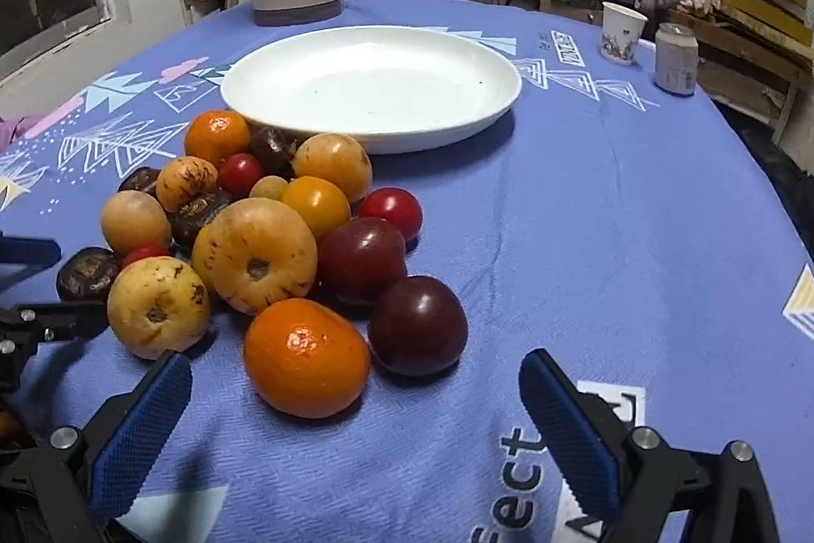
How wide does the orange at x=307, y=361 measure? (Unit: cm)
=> I'd estimate 4.6 cm.
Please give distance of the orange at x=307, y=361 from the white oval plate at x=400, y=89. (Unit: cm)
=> Close to 28.9 cm.
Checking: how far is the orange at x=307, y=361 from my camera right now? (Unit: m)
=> Approximately 0.126 m.
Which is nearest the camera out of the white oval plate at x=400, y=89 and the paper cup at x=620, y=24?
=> It looks like the white oval plate is nearer.
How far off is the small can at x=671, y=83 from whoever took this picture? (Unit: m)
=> Around 0.375 m.
